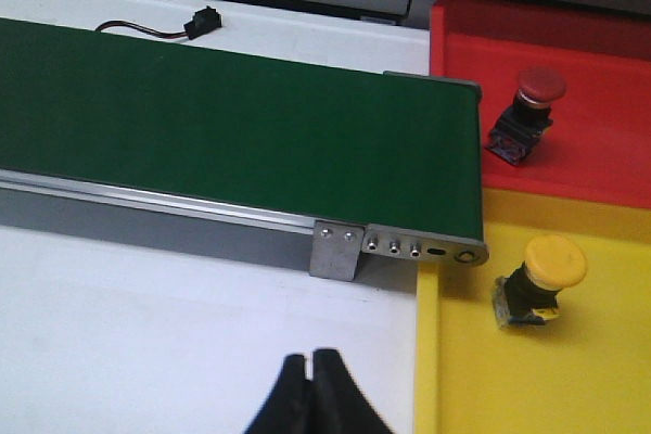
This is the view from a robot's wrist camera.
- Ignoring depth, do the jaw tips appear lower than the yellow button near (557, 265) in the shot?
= yes
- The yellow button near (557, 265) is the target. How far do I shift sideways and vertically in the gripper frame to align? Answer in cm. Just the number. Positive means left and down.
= [-14.8, 5.4]
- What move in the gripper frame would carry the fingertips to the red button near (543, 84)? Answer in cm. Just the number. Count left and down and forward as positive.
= [-17.8, -4.3, 33.9]
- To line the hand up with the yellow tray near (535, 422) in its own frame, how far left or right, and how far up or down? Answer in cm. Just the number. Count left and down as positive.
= [-14.3, 15.7]
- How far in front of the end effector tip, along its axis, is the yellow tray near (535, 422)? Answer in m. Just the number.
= 0.190
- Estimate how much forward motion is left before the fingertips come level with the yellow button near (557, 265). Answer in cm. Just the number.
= 20.7
